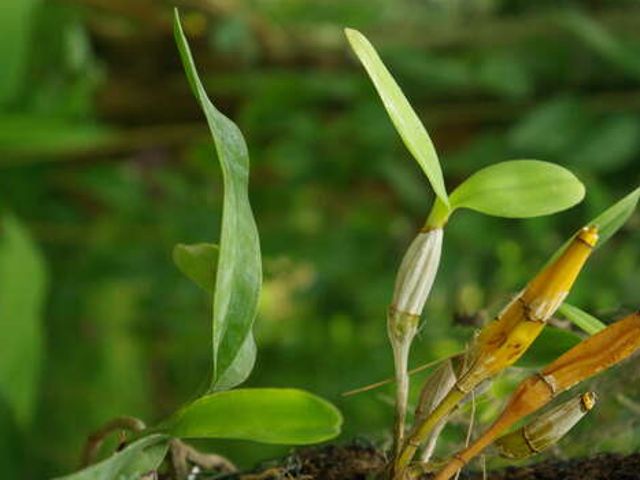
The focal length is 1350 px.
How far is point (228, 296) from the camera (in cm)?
33.1
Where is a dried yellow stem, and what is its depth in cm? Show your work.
Location: (507, 333)
Edge pixels: (395, 473), (595, 229)
Apparent size = sqrt((595 - 395)^2 + (473 - 229)^2) = 315 px
Real size: about 7.4 cm
Depth = focal length * real size / apparent size = 1350 * 7.4 / 315 = 31.7 cm
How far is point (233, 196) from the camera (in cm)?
32.6
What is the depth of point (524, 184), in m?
0.33
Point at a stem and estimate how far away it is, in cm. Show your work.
Location: (400, 353)
Edge pixels: (398, 451), (402, 312)
Apparent size = sqrt((402 - 398)^2 + (451 - 312)^2) = 139 px
Real size: about 3.4 cm
Depth = focal length * real size / apparent size = 1350 * 3.4 / 139 = 33.0 cm
